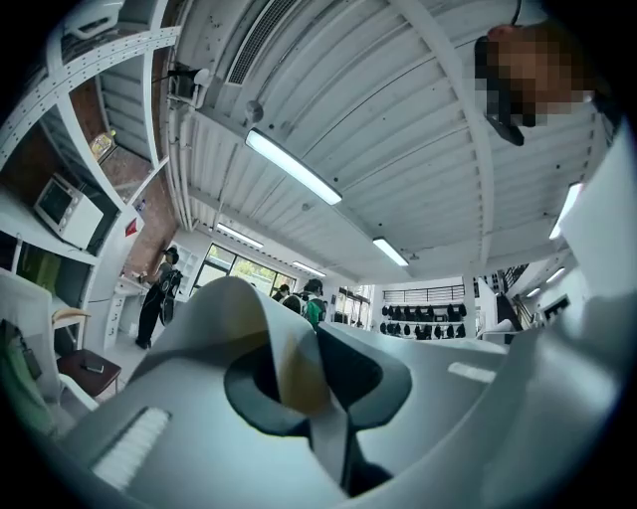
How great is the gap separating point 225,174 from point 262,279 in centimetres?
326.3

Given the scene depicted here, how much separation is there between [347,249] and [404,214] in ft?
5.42

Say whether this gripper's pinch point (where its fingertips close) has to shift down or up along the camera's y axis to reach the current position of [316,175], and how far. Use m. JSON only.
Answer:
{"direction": "up", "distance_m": 0.856}

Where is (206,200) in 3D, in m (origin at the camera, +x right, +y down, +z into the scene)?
(-2.275, -1.098, 2.662)

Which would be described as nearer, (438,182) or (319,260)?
(438,182)

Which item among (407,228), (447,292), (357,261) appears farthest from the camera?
(447,292)

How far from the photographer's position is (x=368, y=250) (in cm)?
338.9

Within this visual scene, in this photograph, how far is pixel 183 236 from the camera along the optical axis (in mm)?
3457

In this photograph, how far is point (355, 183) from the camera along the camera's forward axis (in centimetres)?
185.0

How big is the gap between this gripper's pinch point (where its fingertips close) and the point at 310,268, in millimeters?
4427

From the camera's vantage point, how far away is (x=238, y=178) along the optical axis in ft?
7.09

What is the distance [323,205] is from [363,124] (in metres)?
1.35

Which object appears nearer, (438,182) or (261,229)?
(438,182)

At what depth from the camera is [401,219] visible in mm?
2228

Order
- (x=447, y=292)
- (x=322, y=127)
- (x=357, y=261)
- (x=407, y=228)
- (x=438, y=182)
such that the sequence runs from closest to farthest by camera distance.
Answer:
(x=322, y=127)
(x=438, y=182)
(x=407, y=228)
(x=357, y=261)
(x=447, y=292)

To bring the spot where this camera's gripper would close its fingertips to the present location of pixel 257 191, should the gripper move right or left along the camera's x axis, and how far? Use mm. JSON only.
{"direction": "left", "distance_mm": 994}

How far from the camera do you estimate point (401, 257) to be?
264.8cm

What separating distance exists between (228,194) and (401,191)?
2.96 m

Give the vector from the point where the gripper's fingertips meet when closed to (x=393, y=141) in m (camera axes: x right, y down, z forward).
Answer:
(0.806, -1.202, 1.128)

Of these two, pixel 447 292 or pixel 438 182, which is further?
pixel 447 292

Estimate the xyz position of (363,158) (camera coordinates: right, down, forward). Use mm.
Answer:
(560, -1080, 1513)

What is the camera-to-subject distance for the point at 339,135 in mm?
1335

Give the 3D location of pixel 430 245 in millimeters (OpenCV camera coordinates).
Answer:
(2355, -150, 2618)

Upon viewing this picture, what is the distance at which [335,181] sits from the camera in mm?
1900

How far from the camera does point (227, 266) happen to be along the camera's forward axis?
4.07 m

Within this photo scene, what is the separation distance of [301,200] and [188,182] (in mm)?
2432

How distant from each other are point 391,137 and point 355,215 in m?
1.31
